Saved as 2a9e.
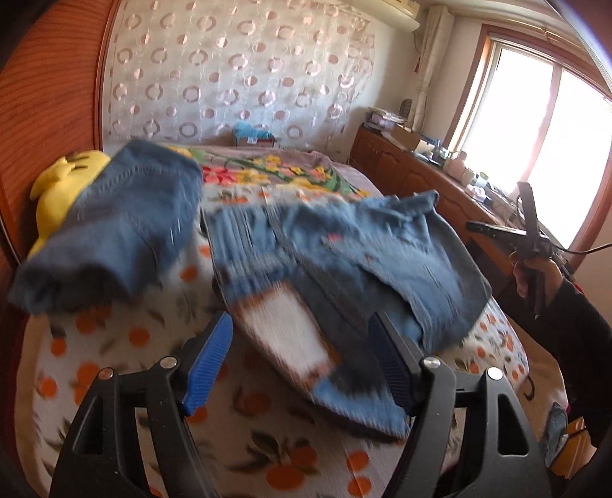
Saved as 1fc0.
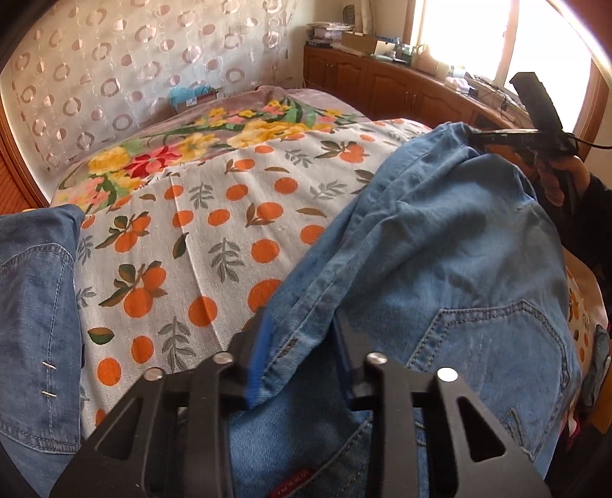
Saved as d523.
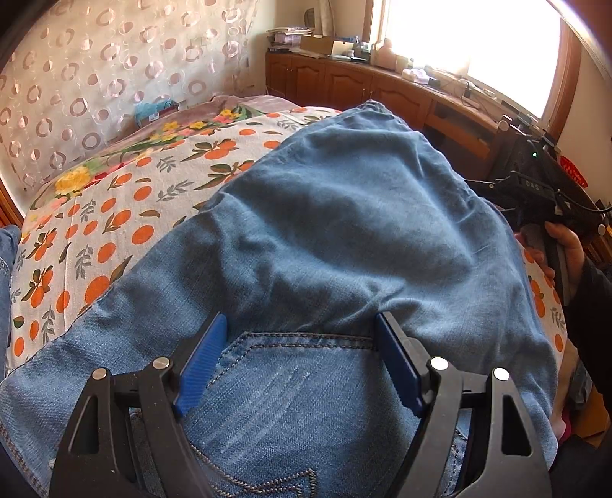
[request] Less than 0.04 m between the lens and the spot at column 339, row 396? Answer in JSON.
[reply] {"value": false}
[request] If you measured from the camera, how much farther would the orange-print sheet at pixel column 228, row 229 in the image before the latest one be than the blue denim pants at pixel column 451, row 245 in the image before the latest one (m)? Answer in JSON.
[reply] {"value_m": 0.03}
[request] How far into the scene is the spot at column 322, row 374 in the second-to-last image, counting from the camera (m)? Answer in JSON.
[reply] {"value_m": 0.11}
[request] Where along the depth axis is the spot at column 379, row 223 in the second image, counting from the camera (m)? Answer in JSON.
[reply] {"value_m": 0.15}
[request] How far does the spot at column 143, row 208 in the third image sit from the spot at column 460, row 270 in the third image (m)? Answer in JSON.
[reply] {"value_m": 0.27}
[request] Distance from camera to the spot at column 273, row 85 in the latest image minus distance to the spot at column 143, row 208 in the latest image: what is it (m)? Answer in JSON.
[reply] {"value_m": 1.52}
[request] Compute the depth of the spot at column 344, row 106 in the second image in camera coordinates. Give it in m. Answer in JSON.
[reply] {"value_m": 1.03}
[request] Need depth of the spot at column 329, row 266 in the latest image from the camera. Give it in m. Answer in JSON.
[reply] {"value_m": 0.13}
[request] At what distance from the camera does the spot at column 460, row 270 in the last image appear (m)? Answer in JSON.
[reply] {"value_m": 0.13}
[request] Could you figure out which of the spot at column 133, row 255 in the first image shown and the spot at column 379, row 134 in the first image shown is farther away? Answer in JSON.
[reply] {"value": "spot at column 379, row 134 in the first image shown"}
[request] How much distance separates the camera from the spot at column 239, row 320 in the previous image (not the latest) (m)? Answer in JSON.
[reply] {"value_m": 0.14}
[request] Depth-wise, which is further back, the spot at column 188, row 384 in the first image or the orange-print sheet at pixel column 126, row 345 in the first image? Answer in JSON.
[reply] {"value": "orange-print sheet at pixel column 126, row 345 in the first image"}
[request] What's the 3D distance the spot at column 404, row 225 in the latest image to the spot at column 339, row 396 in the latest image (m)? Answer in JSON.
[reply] {"value_m": 0.11}
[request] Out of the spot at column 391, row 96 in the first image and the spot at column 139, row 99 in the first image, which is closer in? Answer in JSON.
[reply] {"value": "spot at column 139, row 99 in the first image"}
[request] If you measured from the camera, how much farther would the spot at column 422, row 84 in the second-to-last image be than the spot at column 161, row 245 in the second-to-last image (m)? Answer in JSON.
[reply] {"value_m": 0.80}
